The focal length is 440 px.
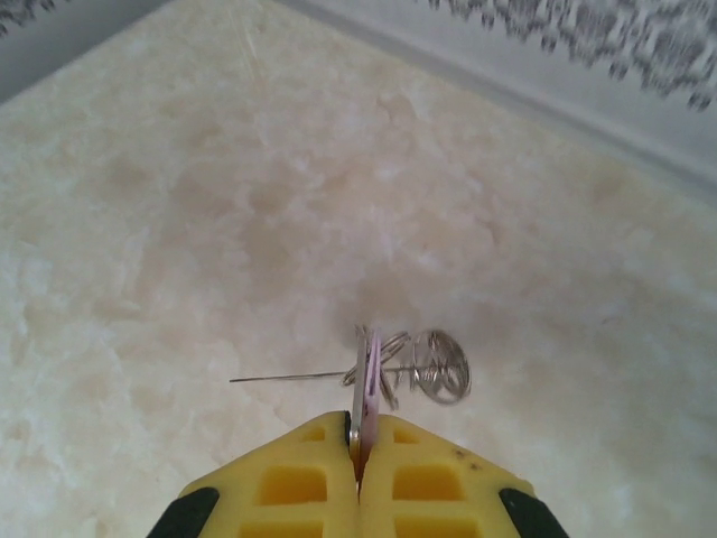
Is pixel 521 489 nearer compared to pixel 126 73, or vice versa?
pixel 521 489

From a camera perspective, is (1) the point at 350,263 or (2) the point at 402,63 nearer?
(1) the point at 350,263

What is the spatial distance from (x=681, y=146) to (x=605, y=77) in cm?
7.9

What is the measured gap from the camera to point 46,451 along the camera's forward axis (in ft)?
0.928

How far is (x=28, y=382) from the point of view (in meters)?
0.309

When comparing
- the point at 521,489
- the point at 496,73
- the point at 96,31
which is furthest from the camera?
the point at 96,31

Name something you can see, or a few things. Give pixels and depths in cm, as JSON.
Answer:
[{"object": "key", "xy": [366, 377], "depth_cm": 8.0}]

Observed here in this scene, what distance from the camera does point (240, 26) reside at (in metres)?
0.503

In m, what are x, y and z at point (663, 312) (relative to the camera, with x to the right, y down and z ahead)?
(0.195, 0.025, 0.278)

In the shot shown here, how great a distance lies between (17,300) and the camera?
0.346 meters

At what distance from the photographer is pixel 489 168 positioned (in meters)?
0.354

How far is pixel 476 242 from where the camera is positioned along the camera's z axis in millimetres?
321

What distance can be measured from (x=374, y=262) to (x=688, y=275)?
21.0 cm

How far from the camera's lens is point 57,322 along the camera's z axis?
332mm

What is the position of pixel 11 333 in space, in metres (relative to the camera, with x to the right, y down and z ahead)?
(-0.264, 0.045, 0.332)

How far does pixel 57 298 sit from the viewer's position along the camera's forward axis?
343mm

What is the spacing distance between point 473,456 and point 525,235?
0.273 meters

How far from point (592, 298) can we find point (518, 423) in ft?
0.324
